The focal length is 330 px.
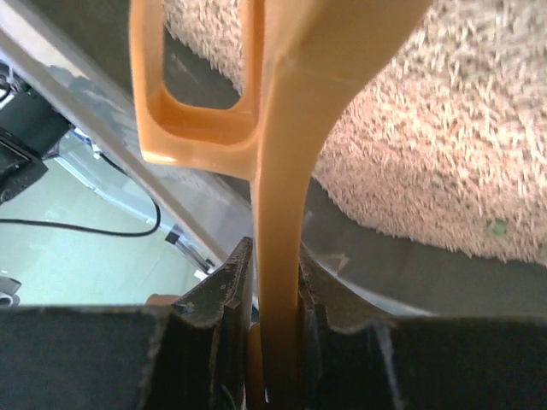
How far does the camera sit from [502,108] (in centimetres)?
11.6

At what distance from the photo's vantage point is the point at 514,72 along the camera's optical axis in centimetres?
10.4

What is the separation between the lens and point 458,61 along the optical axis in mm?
110

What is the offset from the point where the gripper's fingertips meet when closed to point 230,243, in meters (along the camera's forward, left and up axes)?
(0.039, 0.024, -0.005)

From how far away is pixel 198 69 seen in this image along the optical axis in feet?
0.546

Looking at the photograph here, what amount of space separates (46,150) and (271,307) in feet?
1.363

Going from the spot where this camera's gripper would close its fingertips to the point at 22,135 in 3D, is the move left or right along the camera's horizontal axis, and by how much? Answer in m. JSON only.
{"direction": "left", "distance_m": 0.278}

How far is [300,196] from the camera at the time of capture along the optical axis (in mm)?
70

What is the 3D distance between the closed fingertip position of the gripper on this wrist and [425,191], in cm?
8.5

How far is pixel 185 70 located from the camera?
16.3cm

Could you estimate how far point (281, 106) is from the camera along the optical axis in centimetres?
5.9

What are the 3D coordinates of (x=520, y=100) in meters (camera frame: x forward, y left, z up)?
(0.110, -0.082, 0.035)

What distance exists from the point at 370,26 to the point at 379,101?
0.102 meters

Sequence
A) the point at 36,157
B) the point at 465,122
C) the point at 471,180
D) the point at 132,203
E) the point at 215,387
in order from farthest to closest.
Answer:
the point at 132,203 > the point at 36,157 > the point at 471,180 > the point at 465,122 > the point at 215,387

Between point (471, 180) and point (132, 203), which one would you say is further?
point (132, 203)

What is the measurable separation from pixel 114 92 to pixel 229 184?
7.0 cm

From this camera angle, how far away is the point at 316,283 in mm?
98

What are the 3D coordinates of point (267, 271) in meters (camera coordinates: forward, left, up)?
(0.078, 0.002, -0.015)

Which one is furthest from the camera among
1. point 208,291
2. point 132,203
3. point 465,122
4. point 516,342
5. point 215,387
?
point 132,203

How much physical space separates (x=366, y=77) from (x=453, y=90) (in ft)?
0.280

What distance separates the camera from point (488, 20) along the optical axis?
0.096 metres

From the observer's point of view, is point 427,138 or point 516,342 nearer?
point 516,342

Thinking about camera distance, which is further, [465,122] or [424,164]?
[424,164]

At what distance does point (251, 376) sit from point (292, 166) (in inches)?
2.43

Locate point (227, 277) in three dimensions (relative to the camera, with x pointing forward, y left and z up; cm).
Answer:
(10.1, 1.5, -2.2)

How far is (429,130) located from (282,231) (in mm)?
100

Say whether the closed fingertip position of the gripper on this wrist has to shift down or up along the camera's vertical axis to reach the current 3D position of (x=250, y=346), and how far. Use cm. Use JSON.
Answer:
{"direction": "down", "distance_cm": 2.3}
